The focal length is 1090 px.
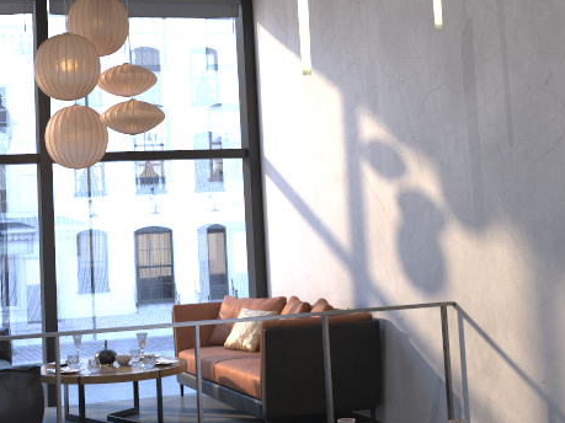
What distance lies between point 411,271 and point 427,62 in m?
1.34

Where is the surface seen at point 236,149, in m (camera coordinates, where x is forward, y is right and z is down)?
(9.50, -0.40, -0.54)

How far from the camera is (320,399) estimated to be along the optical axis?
729 cm

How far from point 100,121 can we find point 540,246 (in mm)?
3570

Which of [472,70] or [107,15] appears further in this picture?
[107,15]

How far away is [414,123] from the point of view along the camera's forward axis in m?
6.92

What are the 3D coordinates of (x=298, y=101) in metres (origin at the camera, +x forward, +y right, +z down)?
(8.66, 0.13, -0.88)

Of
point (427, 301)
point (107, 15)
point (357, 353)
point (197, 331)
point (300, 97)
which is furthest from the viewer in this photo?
point (300, 97)

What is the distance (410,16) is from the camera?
6890mm

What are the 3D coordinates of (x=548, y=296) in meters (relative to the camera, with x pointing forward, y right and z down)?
(5.72, 1.35, 0.43)

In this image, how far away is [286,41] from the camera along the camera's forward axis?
884 centimetres

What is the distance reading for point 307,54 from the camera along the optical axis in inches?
175

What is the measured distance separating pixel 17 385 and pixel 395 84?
304 cm

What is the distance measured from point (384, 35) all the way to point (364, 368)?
7.26ft

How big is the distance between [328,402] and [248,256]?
136 inches

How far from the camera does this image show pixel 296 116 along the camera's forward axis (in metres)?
8.72

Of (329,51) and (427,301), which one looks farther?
(329,51)

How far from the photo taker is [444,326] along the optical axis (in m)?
6.56

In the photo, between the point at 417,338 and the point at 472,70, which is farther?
the point at 417,338

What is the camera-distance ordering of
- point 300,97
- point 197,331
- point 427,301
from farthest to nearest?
point 300,97, point 427,301, point 197,331

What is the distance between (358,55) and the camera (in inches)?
299

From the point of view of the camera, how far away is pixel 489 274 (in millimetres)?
6221

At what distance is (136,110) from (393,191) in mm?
1877
